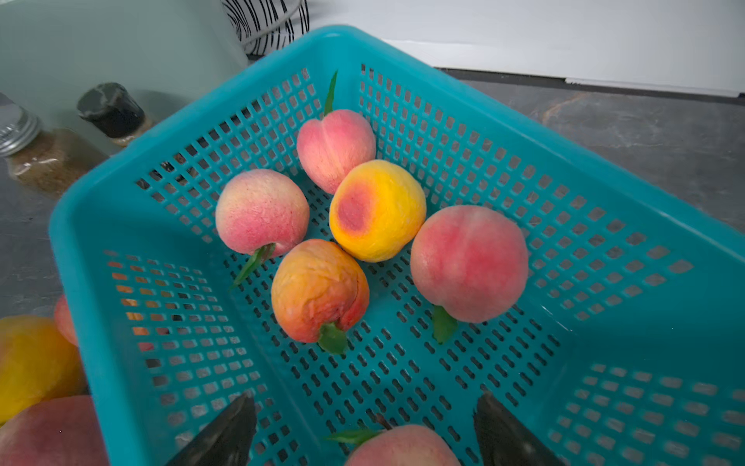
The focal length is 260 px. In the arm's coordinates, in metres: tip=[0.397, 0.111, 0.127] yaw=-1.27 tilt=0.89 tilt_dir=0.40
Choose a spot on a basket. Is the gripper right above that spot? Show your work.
Basket: at (611, 358)
Spot straight below the gripper: (383, 367)
Offset right in the image ≈ 0.153 m
Offset up in the image ≈ 0.008 m
Image right, in the arm's axes = (cos(yaw), sin(yaw)) = (cos(-1.27), sin(-1.27)) = (0.296, -0.955)
Image up, in the arm's axes = (-sin(yaw), cos(yaw)) = (0.955, 0.296)
Move = offset right × image right + offset up × image up = 0.153 × (0.296, -0.955) + 0.008 × (0.955, 0.296) = (0.053, -0.144) m
New position = tip + move = (0.397, 0.111) + (0.053, -0.144) = (0.450, -0.033) m
Distance to move = √(0.053² + (-0.144)²) = 0.153 m
Lined up (within 0.02 m)? 0.153 ≥ 0.02, so no
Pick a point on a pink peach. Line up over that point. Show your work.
Pink peach: at (335, 139)
Spot straight below the gripper: (383, 367)
Offset right in the image ≈ -0.034 m
Offset up in the image ≈ 0.162 m
Image right, in the arm's axes = (cos(yaw), sin(yaw)) = (cos(-1.27), sin(-1.27)) = (0.296, -0.955)
Image up, in the arm's axes = (-sin(yaw), cos(yaw)) = (0.955, 0.296)
Move = offset right × image right + offset up × image up = -0.034 × (0.296, -0.955) + 0.162 × (0.955, 0.296) = (0.145, 0.080) m
New position = tip + move = (0.397, 0.111) + (0.145, 0.080) = (0.542, 0.191) m
Distance to move = √(0.145² + 0.080²) = 0.166 m
Lined up before moving (within 0.02 m)? 0.166 ≥ 0.02, so no
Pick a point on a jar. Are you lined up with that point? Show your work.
Jar: at (107, 105)
Spot straight below the gripper: (383, 367)
Offset right in the image ≈ -0.221 m
Offset up in the image ≈ 0.183 m
Image right, in the arm's axes = (cos(yaw), sin(yaw)) = (cos(-1.27), sin(-1.27)) = (0.296, -0.955)
Image up, in the arm's axes = (-sin(yaw), cos(yaw)) = (0.955, 0.296)
Move = offset right × image right + offset up × image up = -0.221 × (0.296, -0.955) + 0.183 × (0.955, 0.296) = (0.109, 0.265) m
New position = tip + move = (0.397, 0.111) + (0.109, 0.265) = (0.506, 0.376) m
Distance to move = √(0.109² + 0.265²) = 0.287 m
Lined up (within 0.02 m)? 0.287 ≥ 0.02, so no
